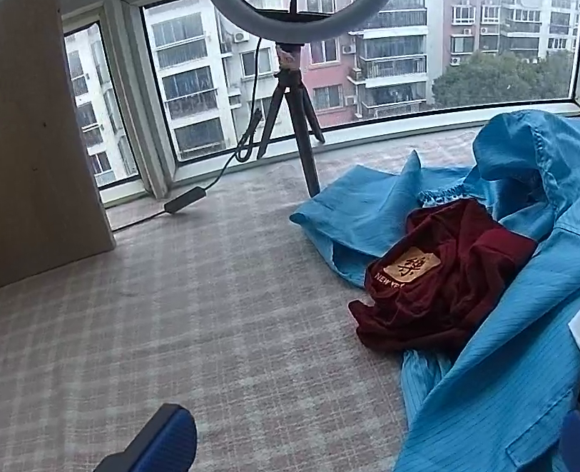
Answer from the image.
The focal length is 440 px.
depth offset pixel (x=466, y=136) relative to the maroon garment at (x=440, y=283) - 37 cm
the blue garment at (x=504, y=375) distance from viewpoint - 29 cm
